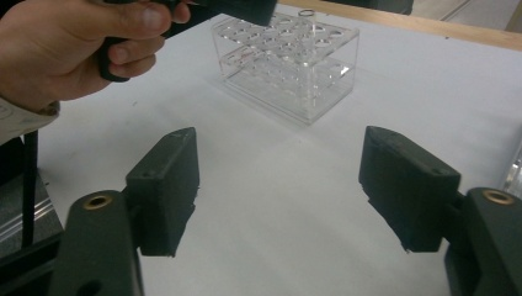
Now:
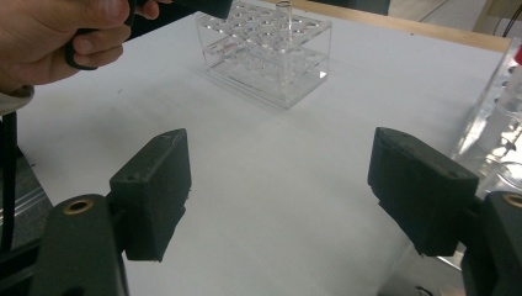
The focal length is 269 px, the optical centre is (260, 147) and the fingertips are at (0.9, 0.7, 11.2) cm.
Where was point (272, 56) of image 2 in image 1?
[293, 67]
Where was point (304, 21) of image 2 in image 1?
[328, 29]
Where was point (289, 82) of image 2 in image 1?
[312, 96]
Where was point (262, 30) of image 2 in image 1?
[283, 40]
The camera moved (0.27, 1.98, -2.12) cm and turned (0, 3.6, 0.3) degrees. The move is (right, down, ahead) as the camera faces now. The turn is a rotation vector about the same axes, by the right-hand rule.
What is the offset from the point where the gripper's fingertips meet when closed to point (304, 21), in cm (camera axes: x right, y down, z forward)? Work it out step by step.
Same point in image 1: (328, 29)
Lens distortion: small
Corrected for the turn = (328, 29) rotated by (0, -3.6, -0.3) degrees = (310, 30)
Disparity in y = 30 - 21 = 9 px, too small to triangulate
Depth ≈ 30.8 cm
Right of the camera ≈ 5.1 cm
Down from the camera ≈ -14.6 cm
Offset = (right, down, depth) - fingertips = (5.1, -14.6, 30.8) - (0.9, 0.7, 11.2) = (4.2, -15.3, 19.6) cm
If I closed now, would that point be between the fingertips? no
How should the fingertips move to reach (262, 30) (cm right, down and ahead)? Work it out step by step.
Same point in image 1: (283, 40)
Lens distortion: small
Corrected for the turn = (283, 40) rotated by (0, -3.6, -0.3) degrees = (265, 40)
Disparity in y = 40 - 30 = 10 px
Pixels from centre = 40 - 147 = -107 px
Depth = (focal length · move down - pixels from centre · move ahead) / disparity = (269 · 1.98 - (-107) · (-2.12)) / 10 = (532.62 - 226.84) / 10 = 305.78 / 10 = 30.6 cm
Right of the camera ≈ 0.3 cm
Down from the camera ≈ -13.5 cm
Offset = (right, down, depth) - fingertips = (0.3, -13.5, 30.6) - (0.9, 0.7, 11.2) = (-0.6, -14.2, 19.4) cm
If I closed now, would that point be between the fingertips? no
